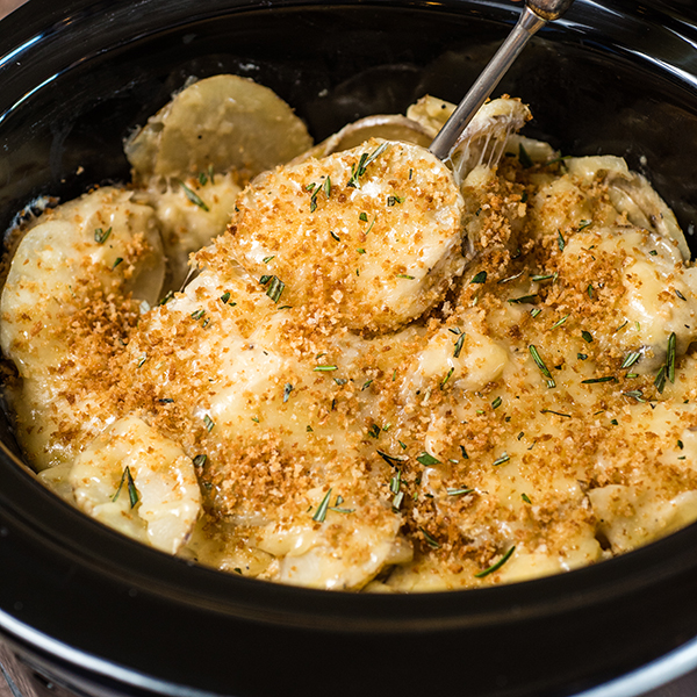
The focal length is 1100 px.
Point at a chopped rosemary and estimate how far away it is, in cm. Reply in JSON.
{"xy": [670, 358], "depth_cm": 31.2}
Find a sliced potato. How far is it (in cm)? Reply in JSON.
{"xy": [351, 232], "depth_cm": 32.0}
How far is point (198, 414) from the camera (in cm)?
30.8
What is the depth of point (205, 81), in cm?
36.2
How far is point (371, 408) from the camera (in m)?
0.31
